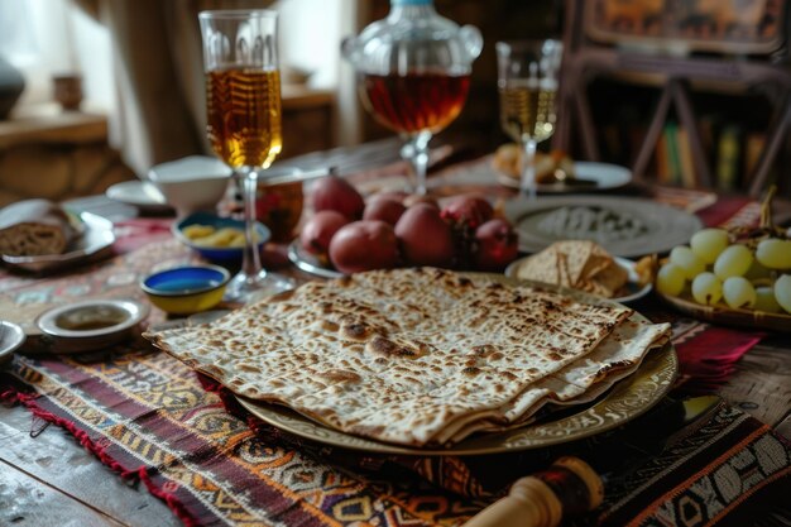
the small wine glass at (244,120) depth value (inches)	36.7
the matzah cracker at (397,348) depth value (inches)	30.6
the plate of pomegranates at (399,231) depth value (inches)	37.9
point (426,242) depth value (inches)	37.6
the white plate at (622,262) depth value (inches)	38.5
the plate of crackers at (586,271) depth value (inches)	35.9
